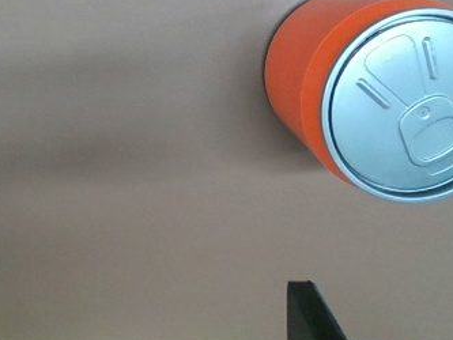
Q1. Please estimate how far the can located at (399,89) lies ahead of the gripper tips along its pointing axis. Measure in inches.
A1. ~10.4 inches

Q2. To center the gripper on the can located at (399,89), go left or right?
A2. right

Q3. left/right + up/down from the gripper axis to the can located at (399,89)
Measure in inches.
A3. right by 7.9 inches; up by 1.5 inches

